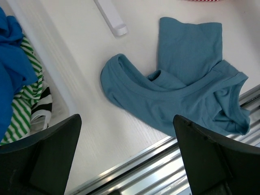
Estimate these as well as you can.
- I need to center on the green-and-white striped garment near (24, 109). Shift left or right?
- left
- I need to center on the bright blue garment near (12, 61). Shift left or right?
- left
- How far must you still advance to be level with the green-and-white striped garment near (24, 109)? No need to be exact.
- 8 centimetres
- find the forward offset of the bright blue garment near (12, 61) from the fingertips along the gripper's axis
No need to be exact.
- 11 centimetres
